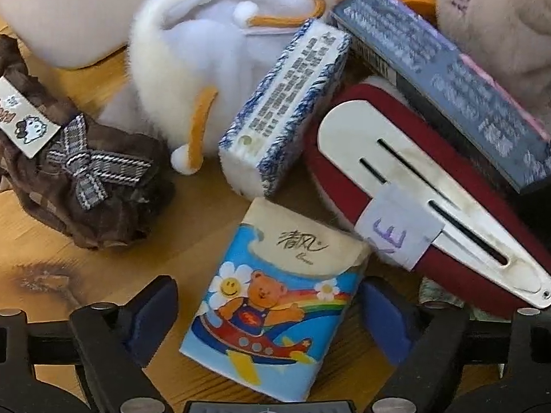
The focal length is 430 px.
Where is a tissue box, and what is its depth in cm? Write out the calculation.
Pixel: (262, 145)
Endpoints: (256, 89), (308, 123)
Apparent size = sqrt((308 - 256)^2 + (123 - 89)^2) = 62 px
Real size ≈ 2.2 cm
Distance = focal length * real size / apparent size = 430 * 2.2 / 62 = 15.3 cm
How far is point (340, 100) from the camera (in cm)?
15.1
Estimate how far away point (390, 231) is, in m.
0.14
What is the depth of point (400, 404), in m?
0.06
